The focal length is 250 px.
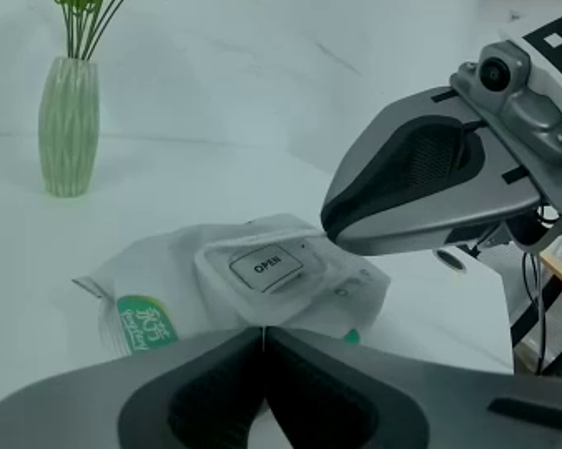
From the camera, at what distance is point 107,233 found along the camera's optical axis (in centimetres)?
19.3

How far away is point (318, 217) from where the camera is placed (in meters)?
0.39

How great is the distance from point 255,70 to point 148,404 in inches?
24.66

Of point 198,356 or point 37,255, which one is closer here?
point 198,356

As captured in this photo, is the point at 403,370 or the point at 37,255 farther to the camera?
the point at 37,255

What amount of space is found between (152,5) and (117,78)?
0.14 meters

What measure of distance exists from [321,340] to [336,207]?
2.46 inches

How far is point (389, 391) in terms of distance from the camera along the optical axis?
2.31 inches

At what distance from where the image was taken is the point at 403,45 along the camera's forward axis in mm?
945

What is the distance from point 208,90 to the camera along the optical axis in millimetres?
476

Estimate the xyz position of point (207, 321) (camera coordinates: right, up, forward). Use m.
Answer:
(-0.037, -0.050, 0.120)

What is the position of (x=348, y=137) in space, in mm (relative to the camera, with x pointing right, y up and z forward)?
(286, 365, 1004)

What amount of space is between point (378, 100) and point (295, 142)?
568 millimetres

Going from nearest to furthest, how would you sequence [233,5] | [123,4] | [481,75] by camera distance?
[481,75]
[123,4]
[233,5]

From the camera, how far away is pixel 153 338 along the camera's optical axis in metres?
0.11

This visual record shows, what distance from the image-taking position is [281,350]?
0.305ft

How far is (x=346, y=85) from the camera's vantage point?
31.80 inches

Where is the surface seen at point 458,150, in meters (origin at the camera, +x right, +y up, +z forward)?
(0.103, 0.041, 0.126)

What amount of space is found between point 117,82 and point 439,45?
1825 millimetres

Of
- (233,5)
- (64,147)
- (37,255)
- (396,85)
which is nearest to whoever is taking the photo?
(37,255)

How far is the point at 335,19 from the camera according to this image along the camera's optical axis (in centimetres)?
60.1

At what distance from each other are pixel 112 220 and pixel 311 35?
2.227 feet

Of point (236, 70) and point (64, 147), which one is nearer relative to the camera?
point (64, 147)
